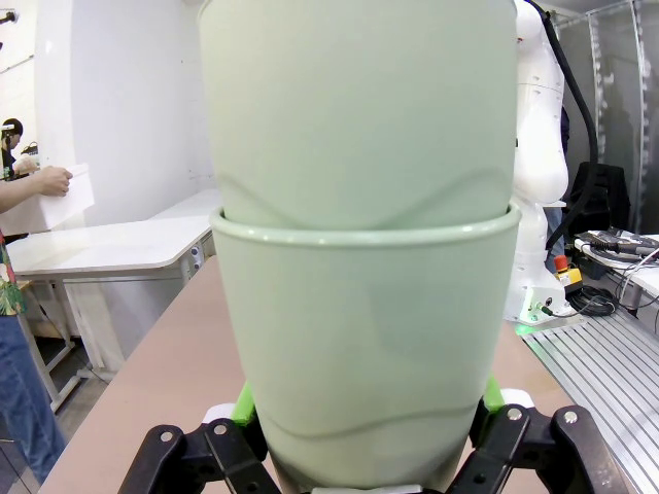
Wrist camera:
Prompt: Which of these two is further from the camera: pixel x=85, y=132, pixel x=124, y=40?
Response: pixel x=124, y=40

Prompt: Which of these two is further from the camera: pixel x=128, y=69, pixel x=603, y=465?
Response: pixel x=128, y=69

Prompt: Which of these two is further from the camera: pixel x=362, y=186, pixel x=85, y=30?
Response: pixel x=85, y=30

